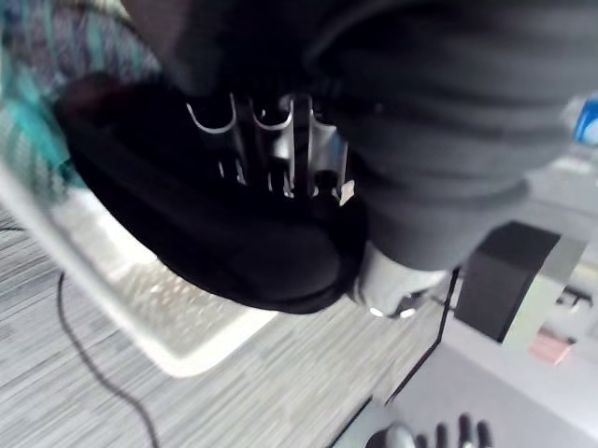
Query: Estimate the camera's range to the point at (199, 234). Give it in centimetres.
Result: 10.9cm
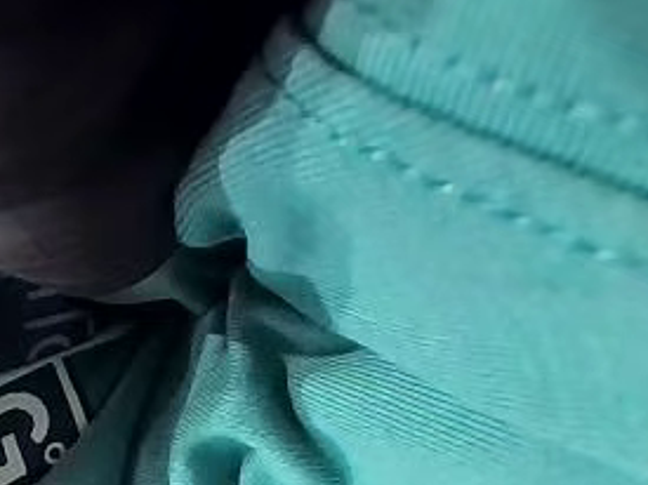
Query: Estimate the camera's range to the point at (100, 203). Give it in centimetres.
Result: 6.7cm
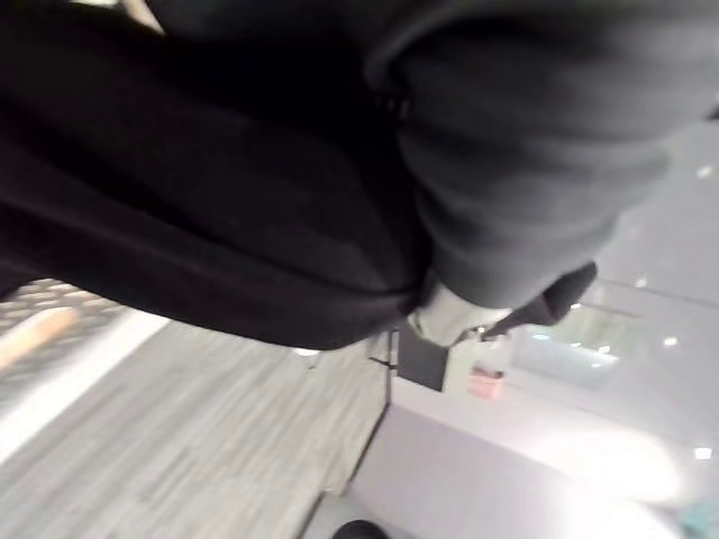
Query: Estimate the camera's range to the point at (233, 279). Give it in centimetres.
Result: 10.7cm
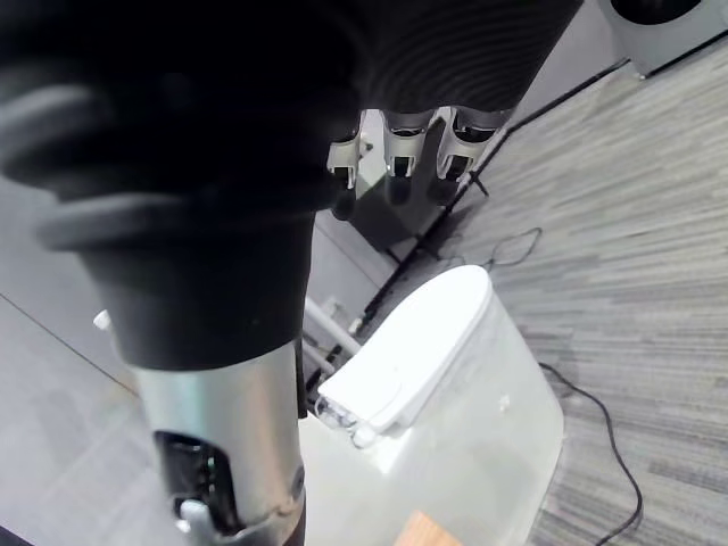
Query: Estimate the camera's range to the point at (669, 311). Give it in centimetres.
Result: 78.8cm
